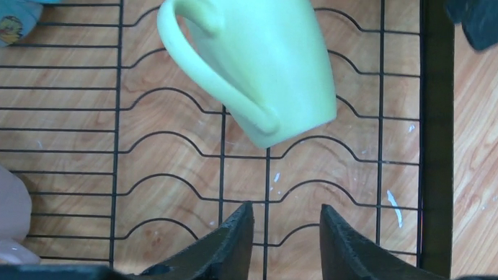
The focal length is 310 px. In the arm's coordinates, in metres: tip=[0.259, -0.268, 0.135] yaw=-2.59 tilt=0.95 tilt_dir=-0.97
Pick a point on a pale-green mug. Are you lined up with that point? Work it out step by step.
Pale-green mug: pixel (259, 62)
Where the gripper would land if lowered vertically: (295, 202)
Offset right in the image ≈ -0.018 m
Offset up in the image ≈ 0.080 m
Image right, in the arm's axes = (cos(yaw), sin(yaw)) = (cos(-2.59), sin(-2.59)) = (-0.852, -0.524)
Image up, in the arm's axes = (-sin(yaw), cos(yaw)) = (0.524, -0.852)
Move = offset right · image right + offset up · image up = -0.018 · (-0.852, -0.524) + 0.080 · (0.524, -0.852) = (0.057, -0.059) m
Target = tip + move = (0.259, -0.268) + (0.057, -0.059) = (0.316, -0.327) m
Length of the move = √(0.057² + (-0.059)²) = 0.082 m
Lined up (within 0.02 m)? 0.082 ≥ 0.02, so no
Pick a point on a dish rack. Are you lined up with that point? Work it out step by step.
Dish rack: pixel (73, 114)
Where the gripper would land if lowered vertically: (295, 202)
Offset right in the image ≈ -0.203 m
Offset up in the image ≈ 0.076 m
Image right, in the arm's axes = (cos(yaw), sin(yaw)) = (cos(-2.59), sin(-2.59)) = (-0.852, -0.524)
Image up, in the arm's axes = (-sin(yaw), cos(yaw)) = (0.524, -0.852)
Move = offset right · image right + offset up · image up = -0.203 · (-0.852, -0.524) + 0.076 · (0.524, -0.852) = (0.213, 0.042) m
Target = tip + move = (0.259, -0.268) + (0.213, 0.042) = (0.472, -0.226) m
Length of the move = √(0.213² + 0.042²) = 0.217 m
Lined up (within 0.02 m)? 0.217 ≥ 0.02, so no
